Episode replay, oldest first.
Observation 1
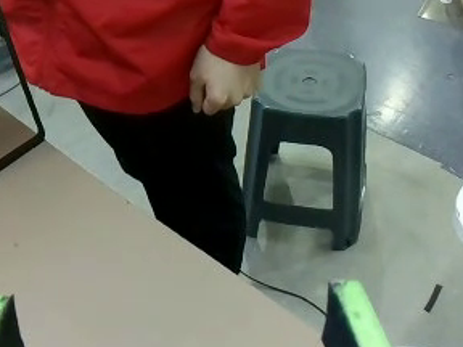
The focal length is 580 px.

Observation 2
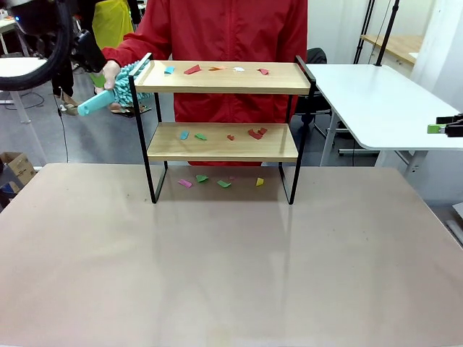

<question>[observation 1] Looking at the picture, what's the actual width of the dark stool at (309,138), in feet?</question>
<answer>approximately 0.9 ft</answer>
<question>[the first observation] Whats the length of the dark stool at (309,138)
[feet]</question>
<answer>approximately 1.4 ft</answer>
